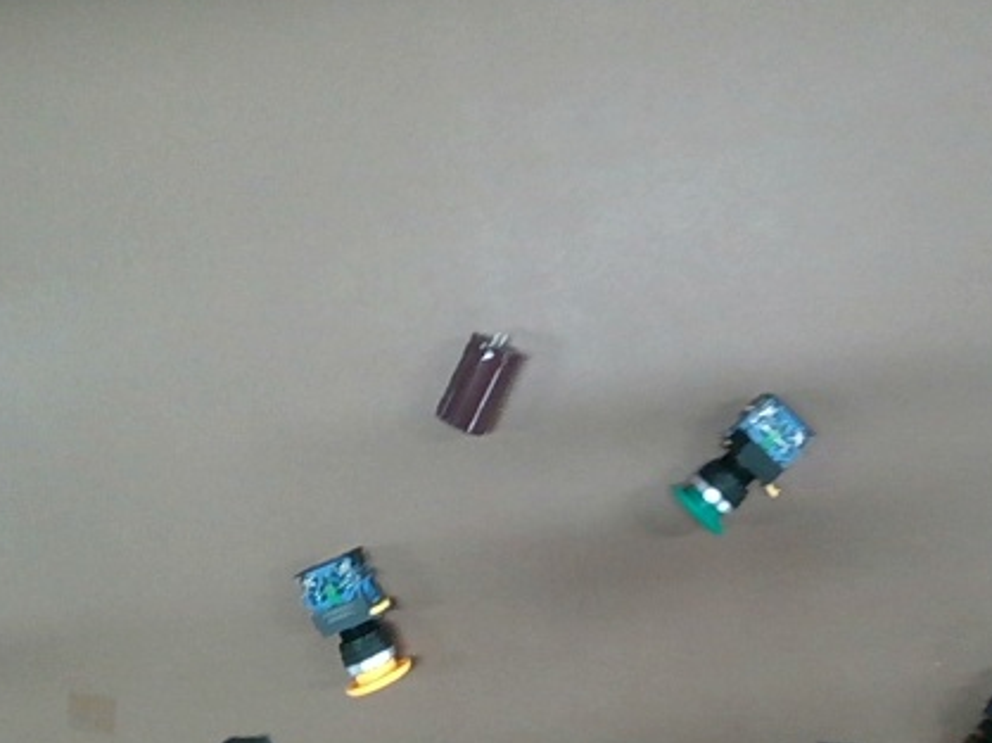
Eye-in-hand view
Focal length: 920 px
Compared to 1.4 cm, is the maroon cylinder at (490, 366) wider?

yes

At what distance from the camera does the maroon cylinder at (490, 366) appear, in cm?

49.9 cm

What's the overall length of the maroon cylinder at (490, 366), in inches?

2.2 in

